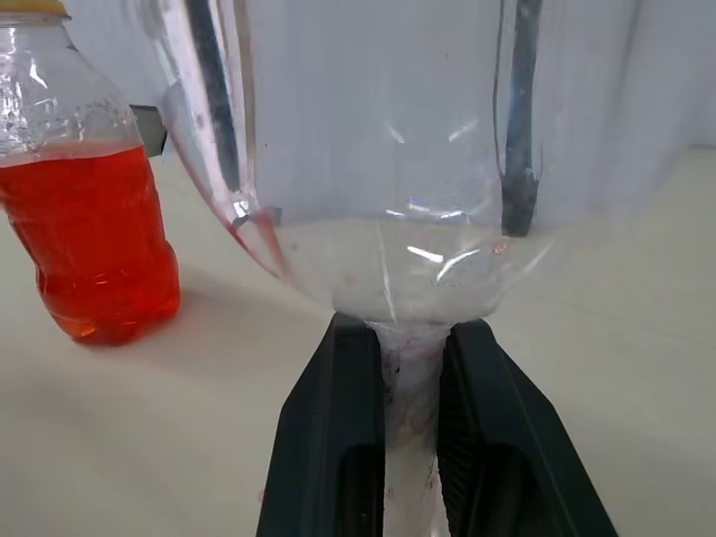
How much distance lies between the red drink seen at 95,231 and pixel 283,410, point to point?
18.0 cm
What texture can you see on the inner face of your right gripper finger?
It has fine ridges along its inner face.
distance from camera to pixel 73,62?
18.9 cm
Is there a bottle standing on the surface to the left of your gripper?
Yes, a bottle is standing on the left.
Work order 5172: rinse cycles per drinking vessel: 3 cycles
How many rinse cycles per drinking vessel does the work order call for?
3 cycles
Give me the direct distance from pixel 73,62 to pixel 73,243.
8.0 cm
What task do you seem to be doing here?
Holding a clear glass by its stem
